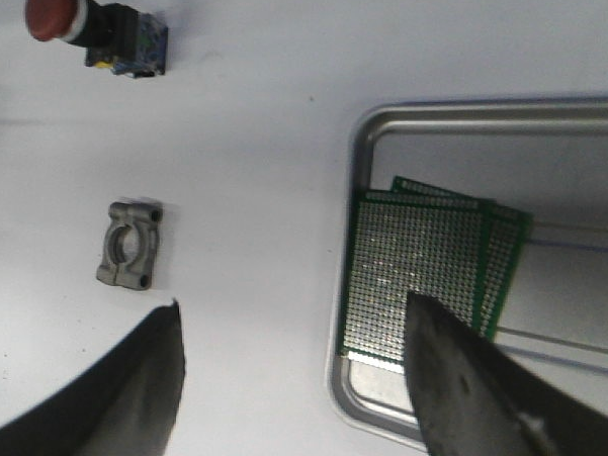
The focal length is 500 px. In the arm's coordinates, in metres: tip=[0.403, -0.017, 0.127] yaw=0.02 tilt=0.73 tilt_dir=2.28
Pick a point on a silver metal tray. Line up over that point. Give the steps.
Silver metal tray: pixel (536, 157)
Where the gripper would land: (432, 315)
Gap right in the picture ≈ 0.047 m
Gap up in the picture ≈ 0.063 m
Picture right, in the arm's axes = (cos(yaw), sin(yaw)) = (cos(0.02), sin(0.02)) = (1.000, 0.020)
Picture up, in the arm's axes = (-sin(yaw), cos(yaw)) = (-0.020, 1.000)
Move = gap right * picture right + gap up * picture up = 0.047 * (1.000, 0.020) + 0.063 * (-0.020, 1.000) = (0.046, 0.064) m
New position = tip + move = (0.403, -0.017) + (0.046, 0.064) = (0.449, 0.047) m
Length of the move = sqrt(0.046^2 + 0.064^2) = 0.079 m
Lined up before moving (within 0.02 m)? 0.079 >= 0.02, so no
